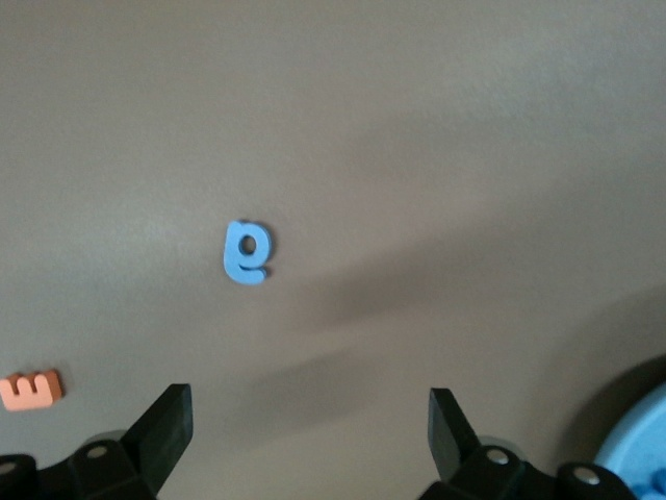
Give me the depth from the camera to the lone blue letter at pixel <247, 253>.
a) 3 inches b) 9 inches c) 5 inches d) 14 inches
b
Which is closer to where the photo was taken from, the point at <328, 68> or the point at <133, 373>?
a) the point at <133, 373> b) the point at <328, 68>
b
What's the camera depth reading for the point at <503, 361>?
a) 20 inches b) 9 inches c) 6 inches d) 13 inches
b
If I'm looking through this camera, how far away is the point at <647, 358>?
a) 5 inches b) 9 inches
b
